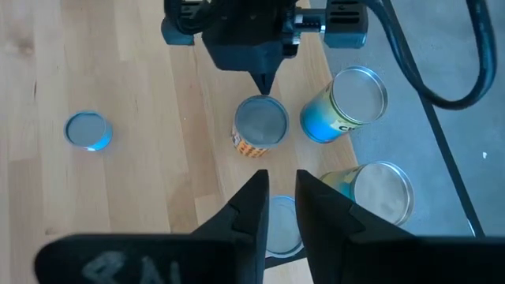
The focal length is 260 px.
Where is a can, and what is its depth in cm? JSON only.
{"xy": [348, 106], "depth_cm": 27.6}
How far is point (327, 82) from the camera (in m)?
0.391
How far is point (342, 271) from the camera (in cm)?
6.2
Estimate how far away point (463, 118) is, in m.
1.697
